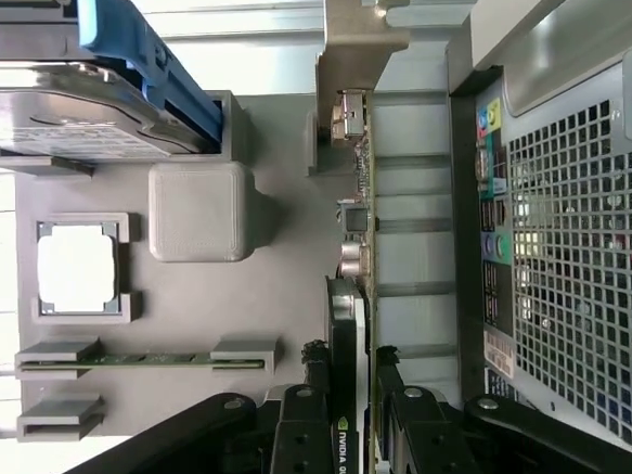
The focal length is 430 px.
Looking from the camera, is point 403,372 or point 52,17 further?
point 403,372

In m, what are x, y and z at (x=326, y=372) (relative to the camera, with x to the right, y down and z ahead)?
(0.003, 0.041, 0.130)

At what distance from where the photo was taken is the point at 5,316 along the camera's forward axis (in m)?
0.271

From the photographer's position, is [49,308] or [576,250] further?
[49,308]

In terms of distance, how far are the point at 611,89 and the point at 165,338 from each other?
25.3cm

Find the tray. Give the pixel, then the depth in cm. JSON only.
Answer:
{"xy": [253, 295], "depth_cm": 26.3}

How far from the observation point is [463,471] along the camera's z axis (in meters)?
0.075

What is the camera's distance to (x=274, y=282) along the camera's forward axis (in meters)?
0.263

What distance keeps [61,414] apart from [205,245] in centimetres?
19.3

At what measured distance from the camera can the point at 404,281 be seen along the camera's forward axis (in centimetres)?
26.7

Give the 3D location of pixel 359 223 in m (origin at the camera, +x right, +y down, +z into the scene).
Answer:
(0.016, -0.005, 0.152)

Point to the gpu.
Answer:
[359,241]

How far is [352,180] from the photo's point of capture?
10.28 inches

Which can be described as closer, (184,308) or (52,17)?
(52,17)

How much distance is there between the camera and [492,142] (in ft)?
0.732

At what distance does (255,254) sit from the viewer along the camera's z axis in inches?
10.32

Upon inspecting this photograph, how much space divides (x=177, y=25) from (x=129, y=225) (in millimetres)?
128

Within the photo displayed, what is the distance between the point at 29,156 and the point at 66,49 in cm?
13.9

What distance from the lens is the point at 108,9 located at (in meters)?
0.103
